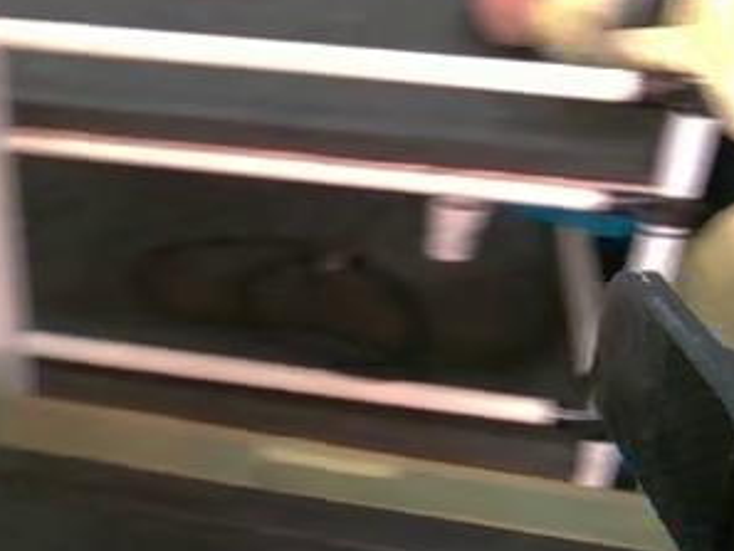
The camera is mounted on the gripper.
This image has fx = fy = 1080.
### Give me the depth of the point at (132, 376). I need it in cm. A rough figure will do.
127

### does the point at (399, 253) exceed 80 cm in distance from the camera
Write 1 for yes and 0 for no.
1

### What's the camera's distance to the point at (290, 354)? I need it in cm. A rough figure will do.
131

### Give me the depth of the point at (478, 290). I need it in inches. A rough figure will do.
57

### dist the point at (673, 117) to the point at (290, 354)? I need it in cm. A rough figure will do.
51

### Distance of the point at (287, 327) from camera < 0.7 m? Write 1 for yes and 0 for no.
0

